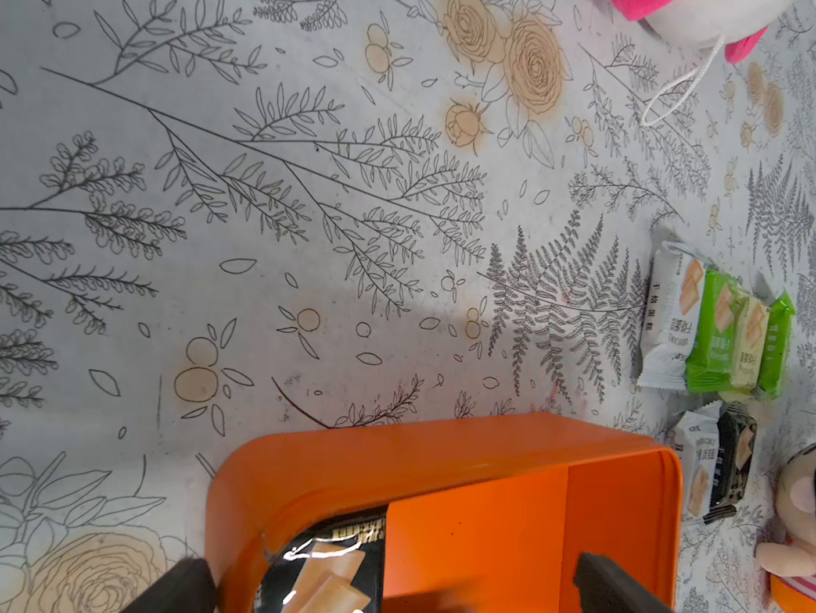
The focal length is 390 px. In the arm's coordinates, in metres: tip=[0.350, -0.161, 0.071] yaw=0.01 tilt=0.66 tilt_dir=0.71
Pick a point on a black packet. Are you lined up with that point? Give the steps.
Black packet: at (737, 427)
Going straight down, the gripper lands at: (304, 485)
Gap right in the picture: about 0.330 m
Gap up in the picture: about -0.017 m, after correcting for the viewing angle (in raw pixels, the point is above the landing spot)
Picture right, in the arm's axes = (cos(yaw), sin(yaw)) = (cos(0.01), sin(0.01)) = (1.000, 0.010)
Picture up, in the arm's axes = (-sin(yaw), cos(yaw)) = (-0.010, 1.000)
Move = gap right * picture right + gap up * picture up = 0.330 * (1.000, 0.010) + (-0.017) * (-0.010, 1.000) = (0.330, -0.014) m
New position = tip + move = (0.350, -0.161) + (0.330, -0.014) = (0.680, -0.175) m
Distance to move = sqrt(0.330^2 + (-0.014)^2) = 0.330 m
Lined up (within 0.02 m)? 0.330 >= 0.02, so no
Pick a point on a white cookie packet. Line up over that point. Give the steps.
White cookie packet: at (695, 434)
Going straight down, the gripper lands at: (304, 485)
Gap right in the picture: about 0.274 m
Gap up in the picture: about -0.016 m, after correcting for the viewing angle (in raw pixels, the point is above the landing spot)
Picture right, in the arm's axes = (cos(yaw), sin(yaw)) = (cos(0.01), sin(0.01)) = (1.000, 0.010)
Picture up, in the arm's axes = (-sin(yaw), cos(yaw)) = (-0.010, 1.000)
Move = gap right * picture right + gap up * picture up = 0.274 * (1.000, 0.010) + (-0.016) * (-0.010, 1.000) = (0.274, -0.013) m
New position = tip + move = (0.350, -0.161) + (0.274, -0.013) = (0.624, -0.174) m
Distance to move = sqrt(0.274^2 + (-0.013)^2) = 0.274 m
Lined up before moving (within 0.02 m)? 0.274 >= 0.02, so no
